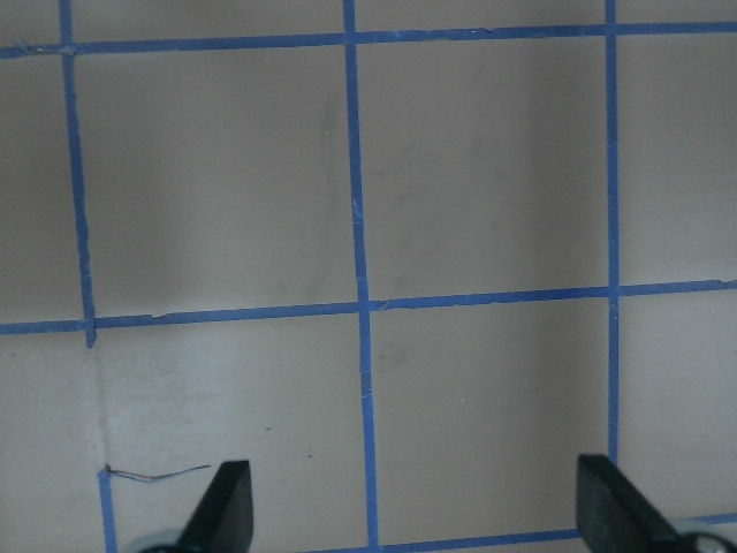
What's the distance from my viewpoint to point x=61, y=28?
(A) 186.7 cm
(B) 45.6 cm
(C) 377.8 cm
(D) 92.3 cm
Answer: (B) 45.6 cm
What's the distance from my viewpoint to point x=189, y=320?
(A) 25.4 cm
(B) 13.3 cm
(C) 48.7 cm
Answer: (C) 48.7 cm
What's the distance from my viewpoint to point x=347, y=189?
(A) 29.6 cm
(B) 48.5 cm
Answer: (B) 48.5 cm
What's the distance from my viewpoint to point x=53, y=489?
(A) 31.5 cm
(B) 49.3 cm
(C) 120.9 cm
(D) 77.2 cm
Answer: (B) 49.3 cm
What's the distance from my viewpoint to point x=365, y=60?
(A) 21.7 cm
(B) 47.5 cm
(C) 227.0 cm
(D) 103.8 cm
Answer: (B) 47.5 cm
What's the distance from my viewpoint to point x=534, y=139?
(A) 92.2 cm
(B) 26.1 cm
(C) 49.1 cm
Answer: (C) 49.1 cm
